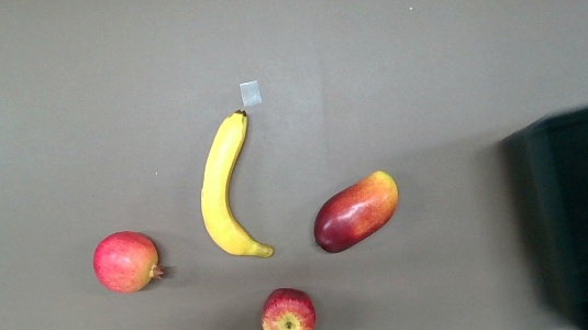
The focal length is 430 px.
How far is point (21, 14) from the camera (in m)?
0.553
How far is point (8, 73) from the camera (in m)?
0.561
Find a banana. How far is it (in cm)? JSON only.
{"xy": [217, 186], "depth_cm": 53.1}
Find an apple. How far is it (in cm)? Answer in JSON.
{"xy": [287, 317], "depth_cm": 51.5}
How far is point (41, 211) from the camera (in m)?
0.576
